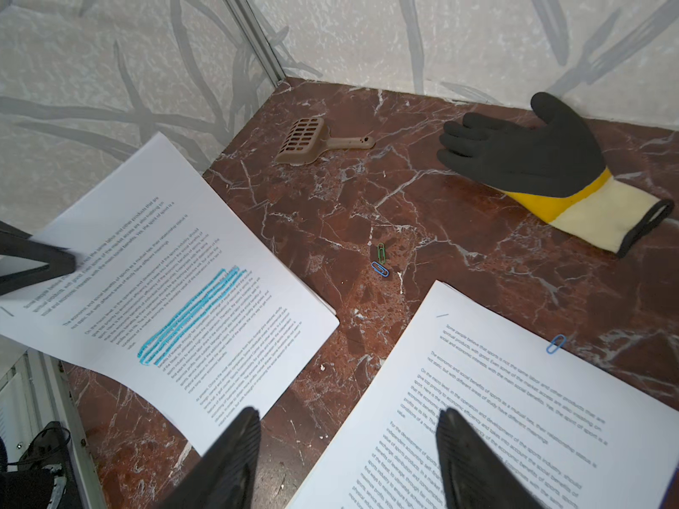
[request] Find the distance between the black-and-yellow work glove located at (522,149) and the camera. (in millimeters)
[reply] 324 mm
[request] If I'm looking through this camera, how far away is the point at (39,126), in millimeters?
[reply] 490 mm
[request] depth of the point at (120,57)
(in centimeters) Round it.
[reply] 53 cm
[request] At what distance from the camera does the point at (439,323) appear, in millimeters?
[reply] 305 mm
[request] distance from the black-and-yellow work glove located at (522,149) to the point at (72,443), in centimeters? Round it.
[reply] 71 cm
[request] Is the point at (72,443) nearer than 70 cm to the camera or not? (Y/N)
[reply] Y
